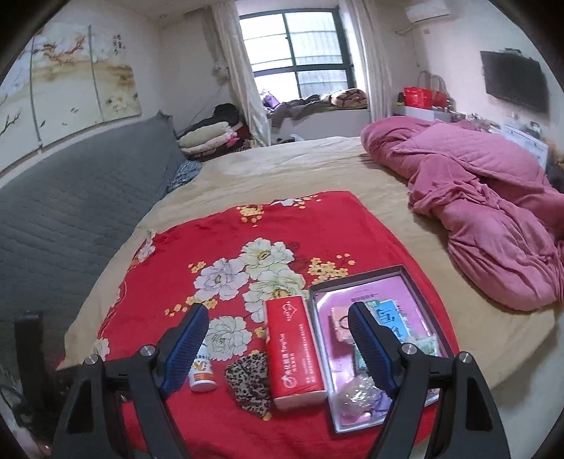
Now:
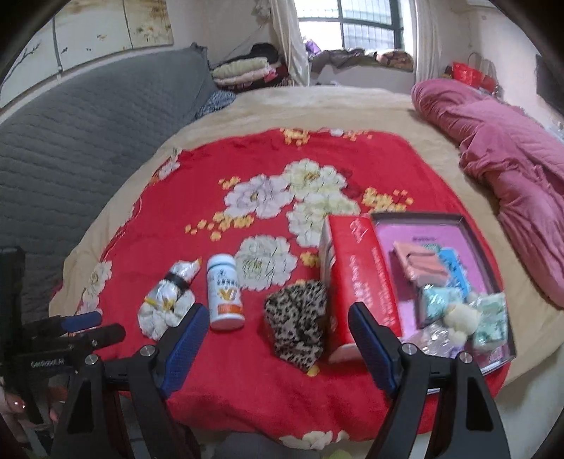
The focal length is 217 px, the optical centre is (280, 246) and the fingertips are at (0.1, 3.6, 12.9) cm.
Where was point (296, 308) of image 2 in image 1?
[246, 374]
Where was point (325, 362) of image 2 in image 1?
[276, 409]
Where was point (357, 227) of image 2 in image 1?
[288, 308]
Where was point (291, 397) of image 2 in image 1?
[252, 436]
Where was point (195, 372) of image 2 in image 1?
[182, 422]
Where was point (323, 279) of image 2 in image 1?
[267, 350]
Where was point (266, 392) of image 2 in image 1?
[234, 433]
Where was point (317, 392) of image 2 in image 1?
[271, 431]
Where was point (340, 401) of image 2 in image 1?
[290, 437]
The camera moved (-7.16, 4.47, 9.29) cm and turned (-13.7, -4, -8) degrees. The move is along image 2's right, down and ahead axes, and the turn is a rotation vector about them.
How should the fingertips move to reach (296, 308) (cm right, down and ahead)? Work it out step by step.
Match in image 1: (246, 374)
Lens distortion: too large to triangulate
Estimated depth ≈ 24.5 cm
Right of the camera ≈ 1.9 cm
Down from the camera ≈ 7.2 cm
From the fingertips = (right, down, depth) - fingertips = (1.9, 7.2, 24.5) - (0.1, 3.6, 12.9) = (1.8, 3.6, 11.6) cm
Between the fingers? no
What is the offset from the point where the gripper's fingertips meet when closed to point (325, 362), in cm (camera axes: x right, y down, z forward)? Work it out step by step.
Match in image 1: (276, 409)
Lens distortion: too large to triangulate
Estimated depth ≈ 23.1 cm
Right of the camera ≈ 5.5 cm
Down from the camera ≈ 14.0 cm
From the fingertips = (right, down, depth) - fingertips = (5.5, 14.0, 23.1) - (0.1, 3.6, 12.9) = (5.4, 10.4, 10.2) cm
Between the fingers? no
